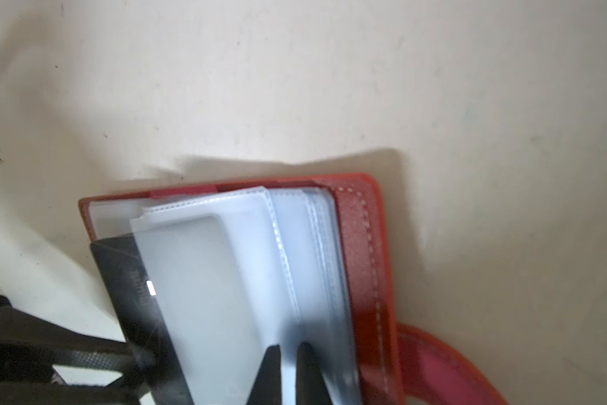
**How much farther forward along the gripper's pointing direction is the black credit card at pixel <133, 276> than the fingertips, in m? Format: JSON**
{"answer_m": 0.030}

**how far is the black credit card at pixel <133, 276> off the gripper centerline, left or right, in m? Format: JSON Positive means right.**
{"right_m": -0.064}

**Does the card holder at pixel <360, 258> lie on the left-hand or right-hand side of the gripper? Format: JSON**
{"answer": "right"}

